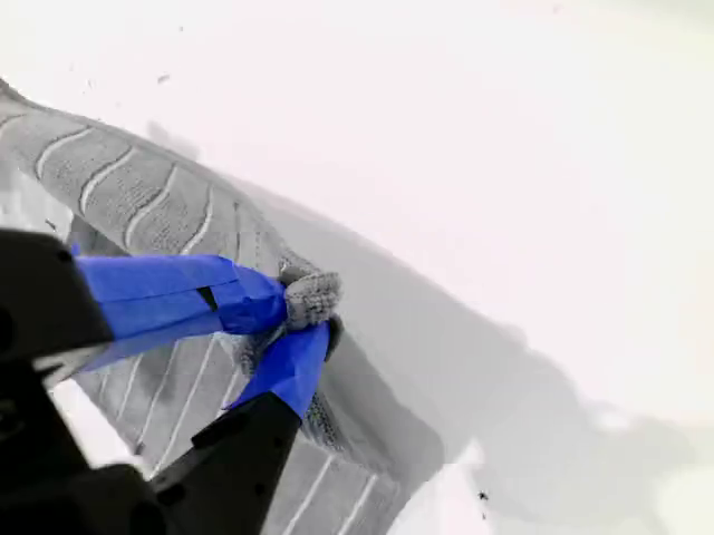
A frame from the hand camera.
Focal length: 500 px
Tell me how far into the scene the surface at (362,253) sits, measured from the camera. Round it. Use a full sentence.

The surface at (362,253) lies at roughly 0.25 m from the camera.

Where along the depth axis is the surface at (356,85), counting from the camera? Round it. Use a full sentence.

The surface at (356,85) lies at roughly 0.24 m from the camera.

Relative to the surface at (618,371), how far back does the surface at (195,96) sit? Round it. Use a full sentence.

The additional distance from the camera to the surface at (195,96), beyond the surface at (618,371), is 0.11 m.

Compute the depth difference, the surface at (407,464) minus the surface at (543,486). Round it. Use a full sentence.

Taking the surface at (543,486) as the reference, the surface at (407,464) is farther away by 0.03 m.

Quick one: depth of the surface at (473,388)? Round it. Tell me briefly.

The surface at (473,388) sits 0.22 m from the camera.

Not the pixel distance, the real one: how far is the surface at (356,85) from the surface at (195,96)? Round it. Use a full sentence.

The distance separating the surface at (356,85) and the surface at (195,96) is roughly 0.12 m.

